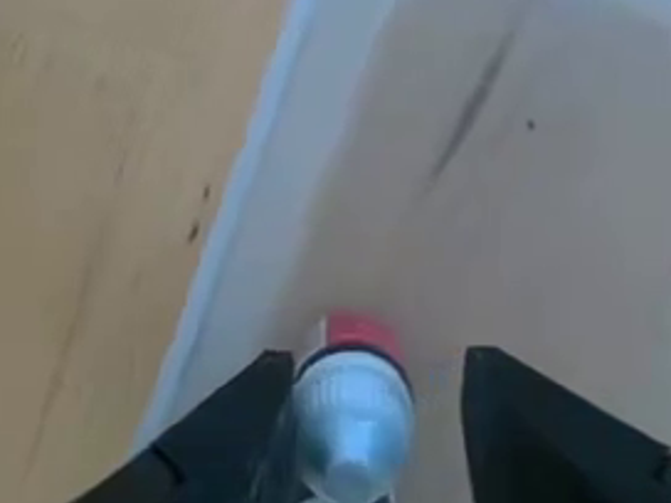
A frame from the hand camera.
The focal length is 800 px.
<question>how far the spot at pixel (104, 92) from the spot at pixel (275, 203)
Use cm. A rough figure will do.</question>
<answer>4 cm.</answer>
<question>From the spot at pixel (171, 141), how far is the spot at pixel (445, 149)? Use cm. A rough figure will do.</question>
<answer>5 cm.</answer>
<question>Let me know the depth of the spot at pixel (376, 304). Use cm. A rough figure will do.</question>
<answer>14 cm.</answer>
